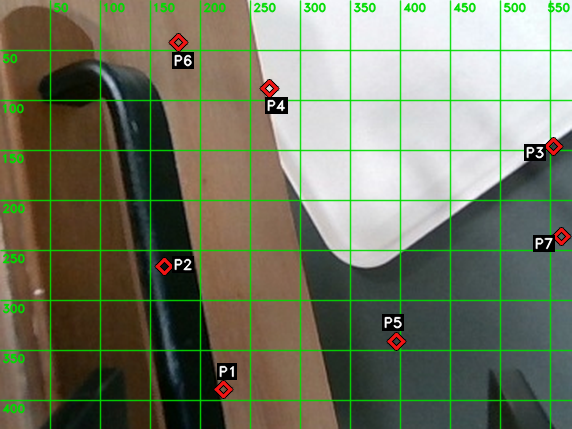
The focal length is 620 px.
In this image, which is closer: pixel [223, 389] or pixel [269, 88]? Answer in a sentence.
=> The closer one is pixel [223, 389].
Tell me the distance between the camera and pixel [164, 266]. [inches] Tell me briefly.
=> 5.4 inches from the camera.
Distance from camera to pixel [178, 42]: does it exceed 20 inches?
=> no
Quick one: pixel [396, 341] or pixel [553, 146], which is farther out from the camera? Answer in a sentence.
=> Pixel [396, 341] is the more distant one.
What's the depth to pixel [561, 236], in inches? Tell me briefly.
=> Somewhere near 13.2 inches.
